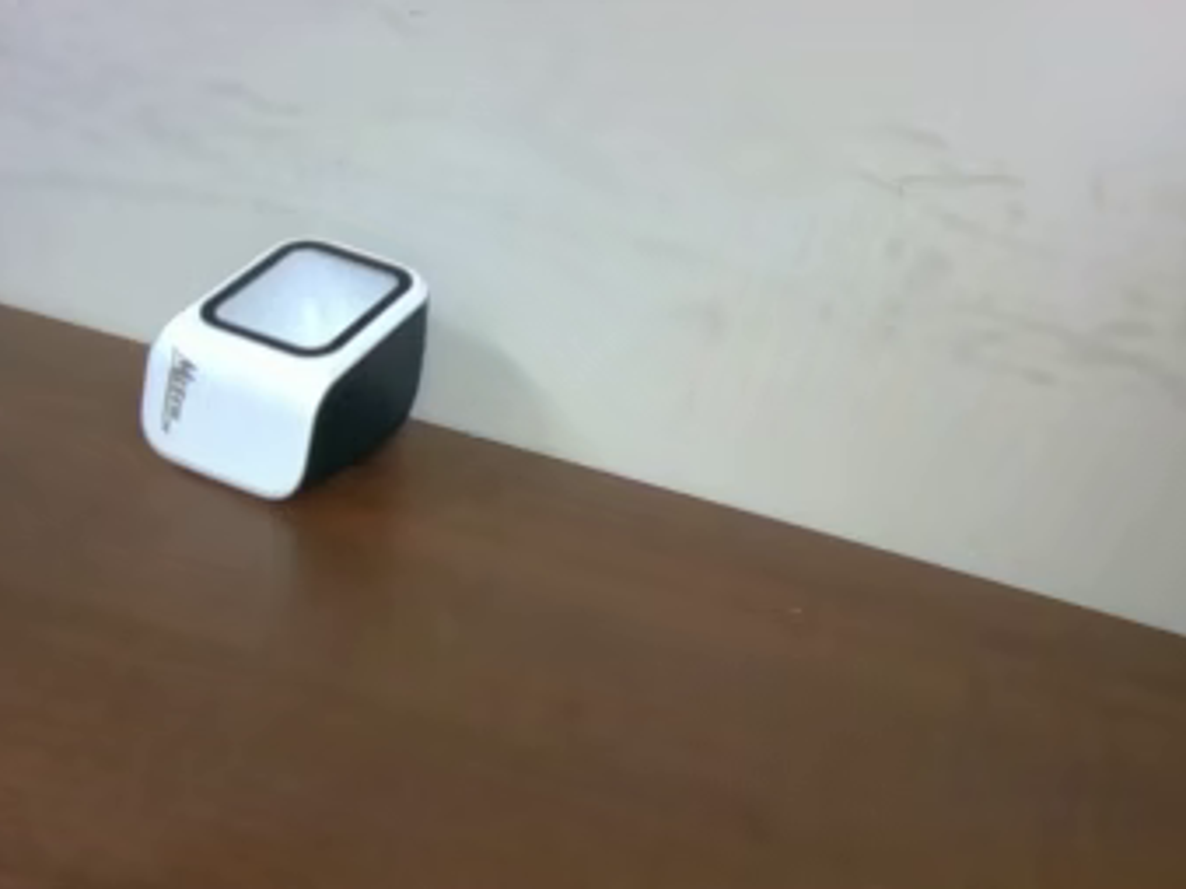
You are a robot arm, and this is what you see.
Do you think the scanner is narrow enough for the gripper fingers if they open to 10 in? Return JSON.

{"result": true}

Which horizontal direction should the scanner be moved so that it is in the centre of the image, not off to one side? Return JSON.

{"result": "right"}

